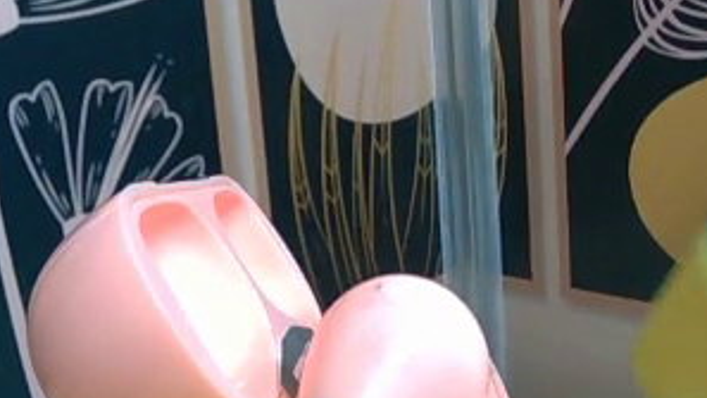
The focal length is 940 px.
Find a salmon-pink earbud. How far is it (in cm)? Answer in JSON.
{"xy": [396, 372], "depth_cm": 6.9}
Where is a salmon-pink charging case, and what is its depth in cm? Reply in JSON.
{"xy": [165, 306], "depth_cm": 7.0}
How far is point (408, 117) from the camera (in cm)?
87.0
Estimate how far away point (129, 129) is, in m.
0.65
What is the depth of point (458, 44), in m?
0.88
